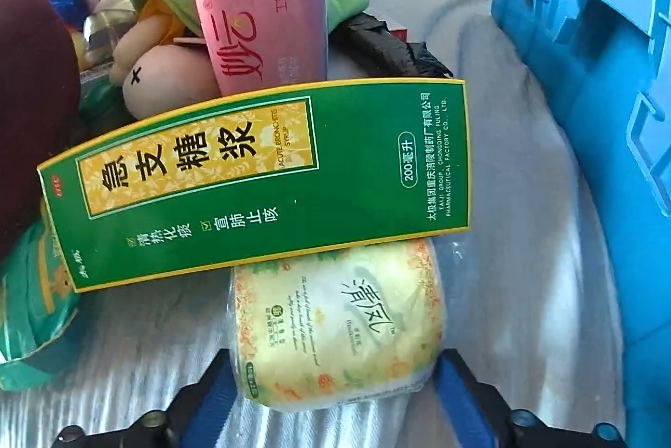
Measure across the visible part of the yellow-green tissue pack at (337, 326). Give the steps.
True size ≈ 5.1 cm
Edges: (326, 252), (349, 401)
Size in pixels = √((349 - 326)² + (401 - 252)²) = 151 px
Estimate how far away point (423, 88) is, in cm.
8.6
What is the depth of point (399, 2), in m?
0.26
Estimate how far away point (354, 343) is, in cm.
9.6
